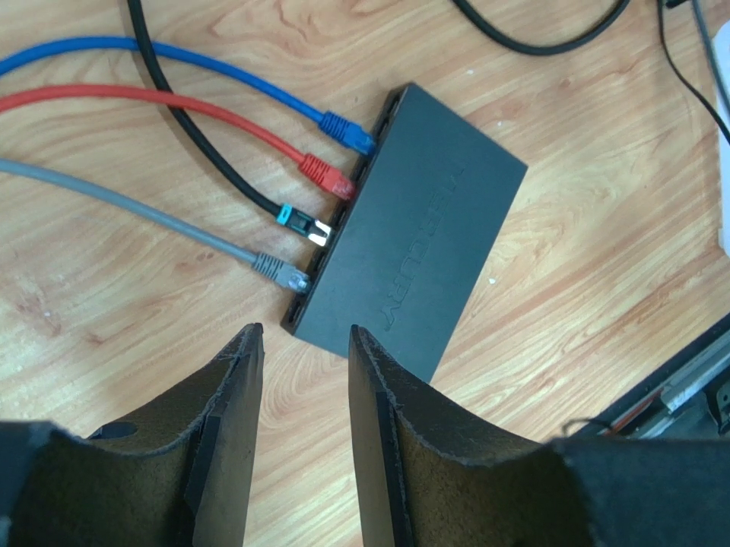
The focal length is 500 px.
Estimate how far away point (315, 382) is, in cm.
31.1
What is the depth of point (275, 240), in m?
0.29
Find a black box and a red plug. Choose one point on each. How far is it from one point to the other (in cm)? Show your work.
Black box: at (394, 270), depth: about 29.1 cm
Red plug: at (326, 175), depth: about 27.6 cm
Difference in the image plane: about 6.6 cm
Depth difference = 29.1 - 27.6 = 1.5 cm
Straight-line distance = sqrt(difference in the image plane^2 + depth difference^2) = sqrt(6.6^2 + 1.5^2) = 6.8 cm
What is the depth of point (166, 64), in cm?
25.5
